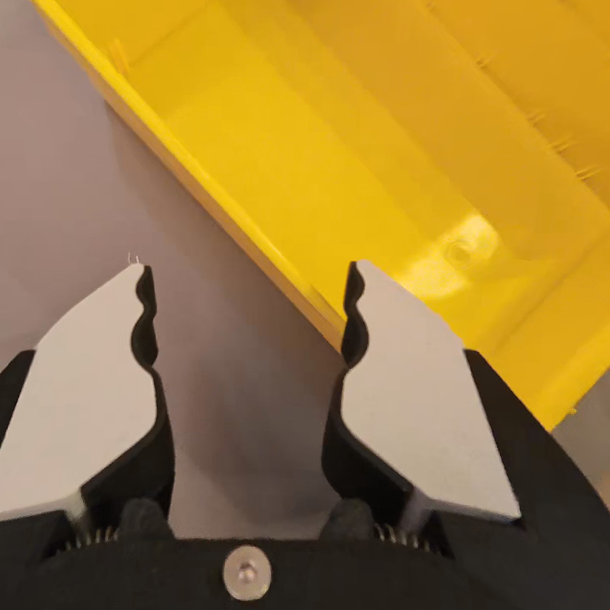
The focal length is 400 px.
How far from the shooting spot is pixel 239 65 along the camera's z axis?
0.222m

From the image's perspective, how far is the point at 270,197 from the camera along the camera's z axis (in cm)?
22.4

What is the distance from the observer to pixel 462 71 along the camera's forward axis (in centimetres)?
25.3

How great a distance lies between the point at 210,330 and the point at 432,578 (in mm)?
183

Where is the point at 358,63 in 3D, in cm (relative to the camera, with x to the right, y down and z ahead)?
(2.8, -14.3, 23.8)

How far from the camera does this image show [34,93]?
0.201 metres

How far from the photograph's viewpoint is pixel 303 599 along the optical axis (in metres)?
0.048

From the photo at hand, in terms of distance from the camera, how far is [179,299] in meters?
0.217

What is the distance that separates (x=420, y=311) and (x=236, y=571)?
7.4cm

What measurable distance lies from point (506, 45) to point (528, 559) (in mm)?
261

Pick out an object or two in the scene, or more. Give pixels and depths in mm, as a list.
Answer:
- empty yellow box [367, 107]: 239 mm

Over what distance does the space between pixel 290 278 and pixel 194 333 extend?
99 mm

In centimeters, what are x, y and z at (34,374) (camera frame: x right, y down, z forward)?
(-5.6, 1.4, 7.5)

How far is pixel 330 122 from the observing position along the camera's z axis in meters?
0.234

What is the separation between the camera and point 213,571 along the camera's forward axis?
49 mm
